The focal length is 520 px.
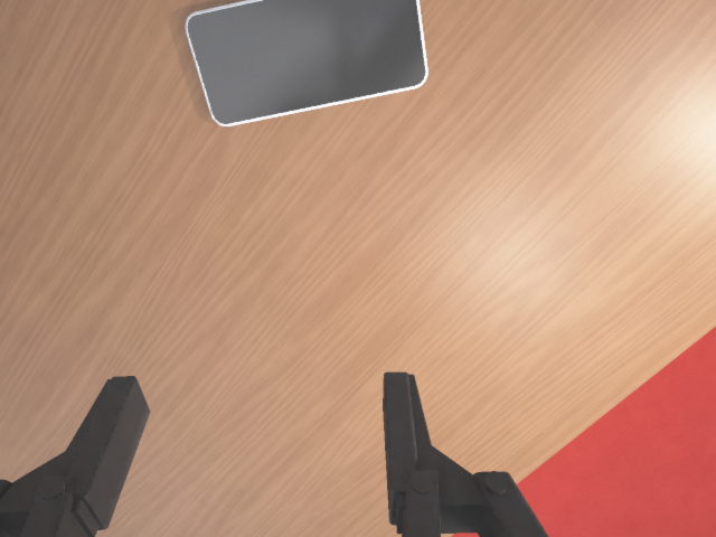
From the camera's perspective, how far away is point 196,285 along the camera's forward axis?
1.419 feet

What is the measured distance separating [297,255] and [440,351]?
0.154m

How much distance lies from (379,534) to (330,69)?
0.470 metres

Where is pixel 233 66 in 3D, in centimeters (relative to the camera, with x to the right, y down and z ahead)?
(-8.5, -13.7, 35.4)

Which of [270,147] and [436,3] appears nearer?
[436,3]

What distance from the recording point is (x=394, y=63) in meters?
0.355

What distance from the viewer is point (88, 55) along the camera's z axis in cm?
35.8

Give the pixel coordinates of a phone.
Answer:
[304, 54]

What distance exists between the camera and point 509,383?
1.570 ft

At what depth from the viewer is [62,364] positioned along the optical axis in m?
0.463

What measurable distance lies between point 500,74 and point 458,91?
0.031 m

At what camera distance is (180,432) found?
498 mm

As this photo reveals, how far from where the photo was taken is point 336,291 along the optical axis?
0.437 meters

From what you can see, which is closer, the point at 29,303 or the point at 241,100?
the point at 241,100

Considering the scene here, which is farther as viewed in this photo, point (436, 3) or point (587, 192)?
point (587, 192)

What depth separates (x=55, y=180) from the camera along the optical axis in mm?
394

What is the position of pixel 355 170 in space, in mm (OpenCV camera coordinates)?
(-2, -74, 394)

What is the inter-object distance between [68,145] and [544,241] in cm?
37.1
